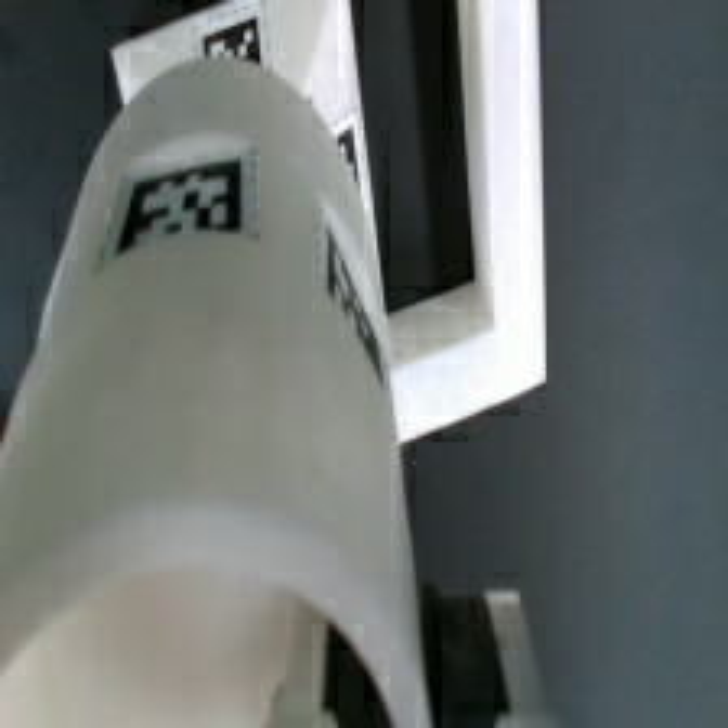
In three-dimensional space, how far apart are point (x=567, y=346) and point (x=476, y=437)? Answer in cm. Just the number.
4.9
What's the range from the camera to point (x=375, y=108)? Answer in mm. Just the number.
207
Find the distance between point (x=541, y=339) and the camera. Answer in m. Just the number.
0.206
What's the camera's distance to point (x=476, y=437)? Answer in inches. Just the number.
9.8
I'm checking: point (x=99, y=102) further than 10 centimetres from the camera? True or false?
true
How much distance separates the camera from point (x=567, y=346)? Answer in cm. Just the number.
24.2
